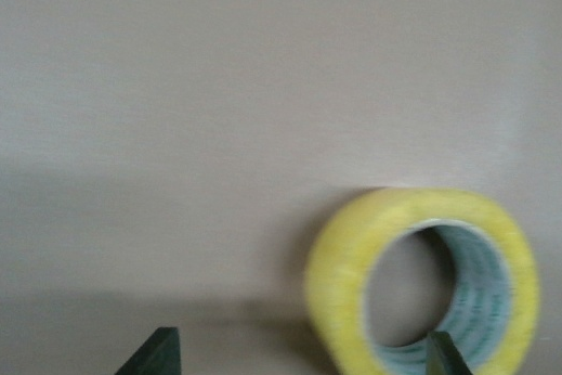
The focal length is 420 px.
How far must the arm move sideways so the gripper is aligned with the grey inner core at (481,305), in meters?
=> Right: 0.091 meters.
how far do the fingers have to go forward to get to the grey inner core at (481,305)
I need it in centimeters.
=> 6.0 centimeters.
